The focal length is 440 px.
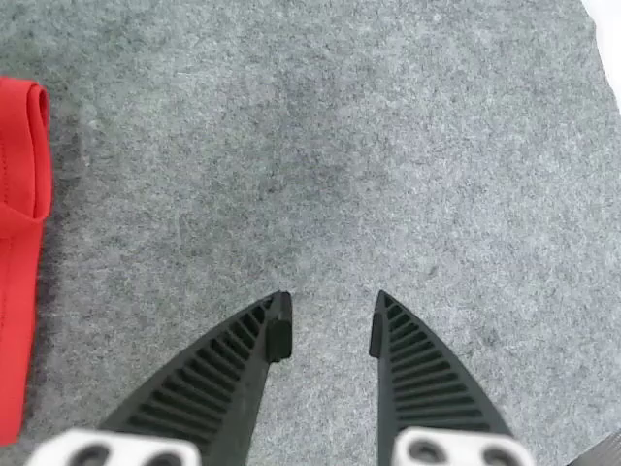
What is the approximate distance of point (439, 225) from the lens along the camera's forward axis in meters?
0.287

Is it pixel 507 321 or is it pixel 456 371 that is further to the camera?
pixel 507 321

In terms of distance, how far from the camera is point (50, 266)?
208 millimetres

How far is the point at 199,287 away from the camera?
0.755 feet

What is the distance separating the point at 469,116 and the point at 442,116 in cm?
2.2

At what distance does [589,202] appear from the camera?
0.335 m

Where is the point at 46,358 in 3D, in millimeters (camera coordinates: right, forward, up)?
(-127, 203, -58)

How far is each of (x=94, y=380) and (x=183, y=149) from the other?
12.2 centimetres

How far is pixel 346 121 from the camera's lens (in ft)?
0.895

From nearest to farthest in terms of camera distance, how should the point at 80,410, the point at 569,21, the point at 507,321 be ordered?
the point at 80,410
the point at 507,321
the point at 569,21

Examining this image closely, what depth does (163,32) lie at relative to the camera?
0.241 meters

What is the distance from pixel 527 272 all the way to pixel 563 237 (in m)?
0.044

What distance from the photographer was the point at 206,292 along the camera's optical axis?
0.231 meters

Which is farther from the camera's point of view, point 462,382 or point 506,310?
point 506,310

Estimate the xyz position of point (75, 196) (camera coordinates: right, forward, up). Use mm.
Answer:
(-120, 215, 18)

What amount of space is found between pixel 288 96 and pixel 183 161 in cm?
7.4

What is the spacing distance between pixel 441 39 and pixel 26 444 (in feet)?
1.100

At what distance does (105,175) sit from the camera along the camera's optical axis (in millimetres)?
221

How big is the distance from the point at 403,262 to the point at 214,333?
18.4 centimetres

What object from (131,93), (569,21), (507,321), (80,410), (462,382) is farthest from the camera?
(569,21)

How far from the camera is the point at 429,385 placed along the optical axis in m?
0.093

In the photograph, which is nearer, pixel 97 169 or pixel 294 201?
pixel 97 169

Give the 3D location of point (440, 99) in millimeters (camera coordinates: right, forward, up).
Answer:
(82, 300, 92)
